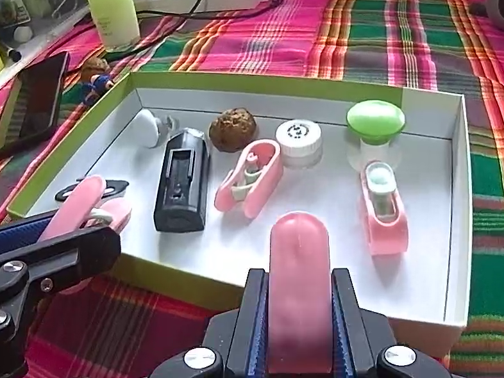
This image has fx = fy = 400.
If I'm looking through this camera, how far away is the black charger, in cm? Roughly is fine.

21 centimetres from the camera.

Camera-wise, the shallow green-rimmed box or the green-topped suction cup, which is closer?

The shallow green-rimmed box sits closer.

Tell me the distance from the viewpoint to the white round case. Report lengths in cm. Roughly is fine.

About 23 centimetres from the camera.

